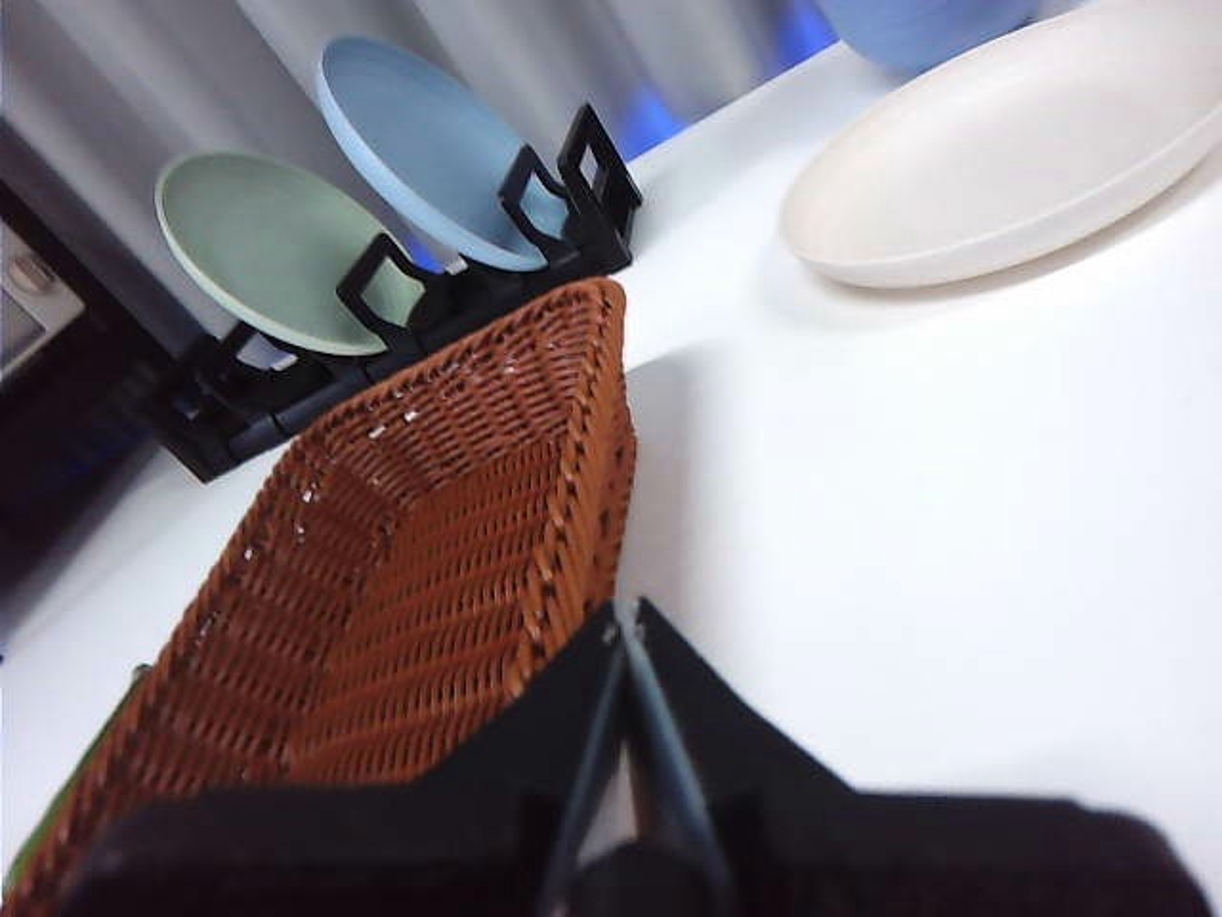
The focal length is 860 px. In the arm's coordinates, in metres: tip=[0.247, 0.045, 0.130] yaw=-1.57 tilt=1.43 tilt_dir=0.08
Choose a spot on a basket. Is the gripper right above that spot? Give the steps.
Basket: pixel (426, 545)
Where the gripper would land: below the picture
Error right in the picture ≈ -0.147 m
Error up in the picture ≈ 0.213 m
Picture right, in the arm's axes = (cos(yaw), sin(yaw)) = (cos(-1.57), sin(-1.57)) = (0.001, -1.000)
Picture up, in the arm's axes = (-sin(yaw), cos(yaw)) = (1.000, 0.001)
Move = error right × picture right + error up × picture up = -0.147 × (0.001, -1.000) + 0.213 × (1.000, 0.001) = (0.213, 0.147) m
New position = tip + move = (0.247, 0.045) + (0.213, 0.147) = (0.460, 0.192) m
Distance to move = √(0.213² + 0.147²) = 0.259 m
Lined up (within 0.02 m)? 0.259 ≥ 0.02, so no
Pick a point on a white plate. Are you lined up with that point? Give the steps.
White plate: pixel (1041, 134)
Where the gripper would land: below the picture
Error right in the picture ≈ 0.173 m
Error up in the picture ≈ 0.309 m
Picture right, in the arm's axes = (cos(yaw), sin(yaw)) = (cos(-1.57), sin(-1.57)) = (0.001, -1.000)
Picture up, in the arm's axes = (-sin(yaw), cos(yaw)) = (1.000, 0.001)
Move = error right × picture right + error up × picture up = 0.173 × (0.001, -1.000) + 0.309 × (1.000, 0.001) = (0.309, -0.173) m
New position = tip + move = (0.247, 0.045) + (0.309, -0.173) = (0.556, -0.128) m
Distance to move = √(0.309² + (-0.173)²) = 0.354 m
Lined up (within 0.02 m)? 0.354 ≥ 0.02, so no
